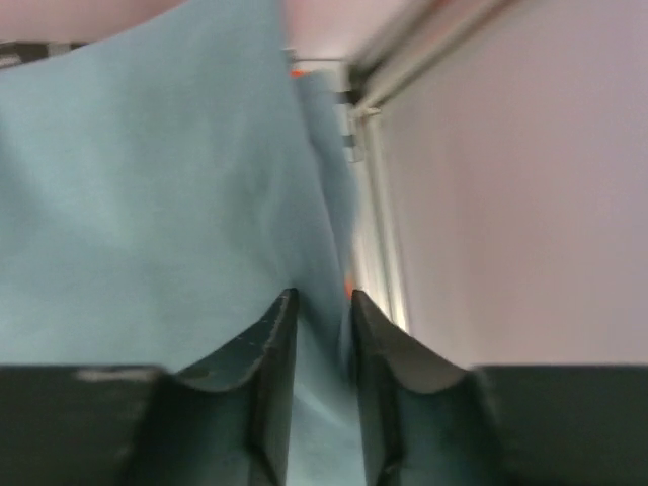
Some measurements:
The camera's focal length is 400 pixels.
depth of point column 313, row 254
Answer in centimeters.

14.1 centimeters.

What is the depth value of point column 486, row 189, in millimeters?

197 millimeters.

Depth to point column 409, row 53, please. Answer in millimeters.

225 millimeters.

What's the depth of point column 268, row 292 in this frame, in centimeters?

16.0 centimeters.

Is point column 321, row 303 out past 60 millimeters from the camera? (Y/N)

Y.

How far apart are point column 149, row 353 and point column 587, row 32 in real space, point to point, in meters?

0.213 meters.

